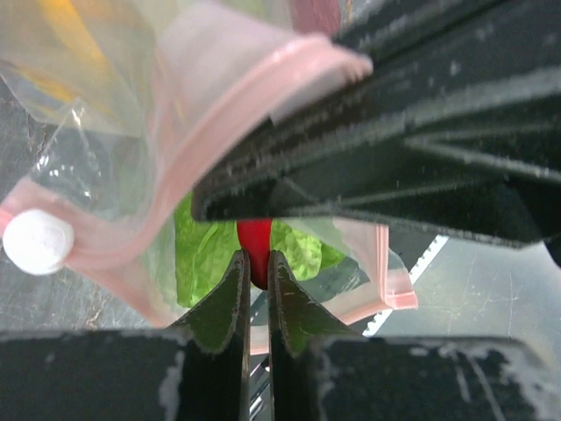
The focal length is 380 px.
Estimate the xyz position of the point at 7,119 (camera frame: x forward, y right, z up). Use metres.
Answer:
(0.274, -0.205, 0.068)

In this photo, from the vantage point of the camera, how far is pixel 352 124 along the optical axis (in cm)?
5.2

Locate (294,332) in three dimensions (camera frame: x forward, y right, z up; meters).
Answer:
(0.073, 0.003, -0.024)

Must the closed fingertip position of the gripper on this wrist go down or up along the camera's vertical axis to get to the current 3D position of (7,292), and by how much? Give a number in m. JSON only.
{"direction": "down", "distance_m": 0.047}

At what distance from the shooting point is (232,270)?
0.386ft

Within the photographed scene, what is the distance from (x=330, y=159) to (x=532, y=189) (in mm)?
59

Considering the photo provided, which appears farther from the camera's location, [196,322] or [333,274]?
[333,274]

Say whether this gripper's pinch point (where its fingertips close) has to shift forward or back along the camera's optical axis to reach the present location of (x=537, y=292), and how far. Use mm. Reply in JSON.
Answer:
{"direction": "forward", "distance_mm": 330}

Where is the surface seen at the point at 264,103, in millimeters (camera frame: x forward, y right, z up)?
(54, -2, 15)

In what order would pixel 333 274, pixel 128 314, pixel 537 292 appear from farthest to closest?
1. pixel 537 292
2. pixel 333 274
3. pixel 128 314

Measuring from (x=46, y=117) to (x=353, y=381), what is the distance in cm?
32.3

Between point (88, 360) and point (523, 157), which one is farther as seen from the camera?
point (523, 157)

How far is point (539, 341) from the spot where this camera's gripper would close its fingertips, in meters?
0.508

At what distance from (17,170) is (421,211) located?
309 mm

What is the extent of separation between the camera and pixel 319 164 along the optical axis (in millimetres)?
56

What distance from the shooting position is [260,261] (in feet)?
0.430

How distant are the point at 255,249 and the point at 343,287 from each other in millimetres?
275

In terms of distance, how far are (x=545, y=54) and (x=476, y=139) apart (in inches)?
0.73

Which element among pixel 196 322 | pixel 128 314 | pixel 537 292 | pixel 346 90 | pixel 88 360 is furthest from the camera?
pixel 537 292

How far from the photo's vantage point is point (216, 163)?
6.0 centimetres

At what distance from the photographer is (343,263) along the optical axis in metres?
0.385

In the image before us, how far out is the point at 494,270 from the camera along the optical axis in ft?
1.477

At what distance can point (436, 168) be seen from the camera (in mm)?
70

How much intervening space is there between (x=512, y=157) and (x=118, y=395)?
66 millimetres

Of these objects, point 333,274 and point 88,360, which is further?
point 333,274

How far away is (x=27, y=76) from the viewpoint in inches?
10.65

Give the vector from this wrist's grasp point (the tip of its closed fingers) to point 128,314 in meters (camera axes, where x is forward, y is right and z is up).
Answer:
(0.179, -0.127, -0.073)
